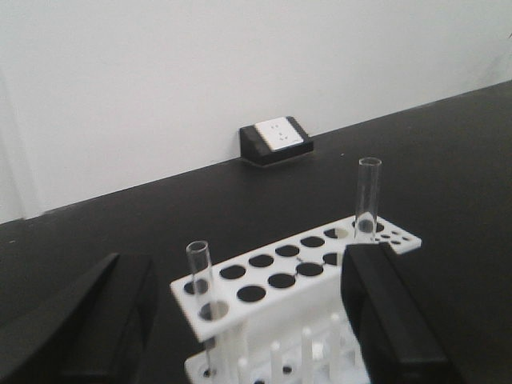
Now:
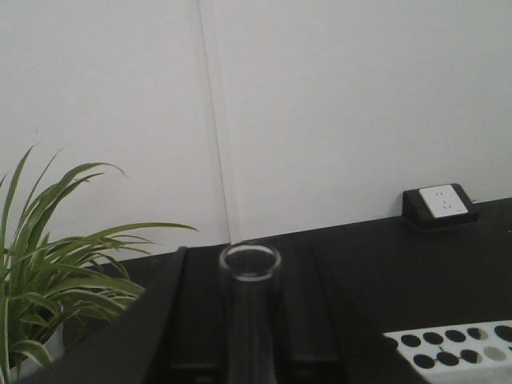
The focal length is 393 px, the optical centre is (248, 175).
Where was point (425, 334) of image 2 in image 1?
[277, 249]
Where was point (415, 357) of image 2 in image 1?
[270, 277]
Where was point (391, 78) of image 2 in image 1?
out of view
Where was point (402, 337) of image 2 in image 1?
[250, 259]
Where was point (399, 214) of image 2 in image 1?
[238, 155]
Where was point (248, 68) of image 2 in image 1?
out of view
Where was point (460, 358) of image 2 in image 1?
[324, 266]
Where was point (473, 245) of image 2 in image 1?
[313, 171]
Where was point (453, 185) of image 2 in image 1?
[287, 117]
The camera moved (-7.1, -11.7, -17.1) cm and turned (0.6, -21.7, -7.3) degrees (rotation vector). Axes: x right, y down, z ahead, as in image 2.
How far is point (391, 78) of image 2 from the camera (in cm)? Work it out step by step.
Match in image 1: out of view, so can't triangulate
Estimated depth ≈ 90.3 cm
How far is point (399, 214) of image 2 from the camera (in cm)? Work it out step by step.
Match in image 1: (238, 155)
Lens distortion: small
Corrected for the turn = (238, 155) rotated by (-0.6, 21.7, 7.3) degrees = (395, 167)
Shift in y = 167 − 214 = -47 px
Pixels from centre = 167 − 175 = -8 px
Depth = (focal length × move down − pixels from centre × move ahead) / shift = (393 × (-11.7) − (-8) × (-17.1)) / (-47) = (-4598.1 − 136.8) / (-47) = -4734.9 / (-47) = 100.7 cm
